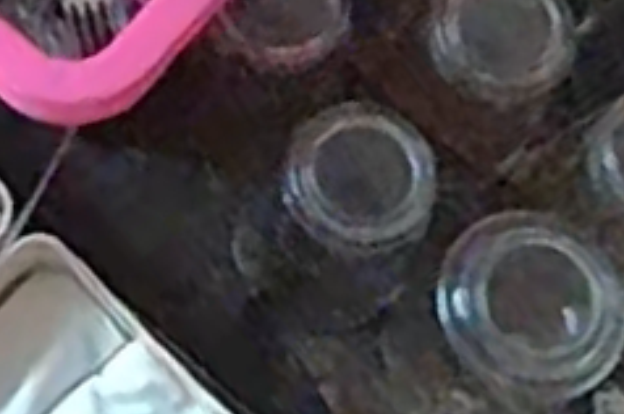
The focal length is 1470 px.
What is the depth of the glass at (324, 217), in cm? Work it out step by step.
Endpoints: (404, 119), (280, 316)
True size ≈ 8.6 cm
Apparent size = √((404 - 280)² + (316 - 119)²) = 233 px
Depth = focal length × true size / apparent size = 1470 × 8.6 / 233 = 54.3 cm
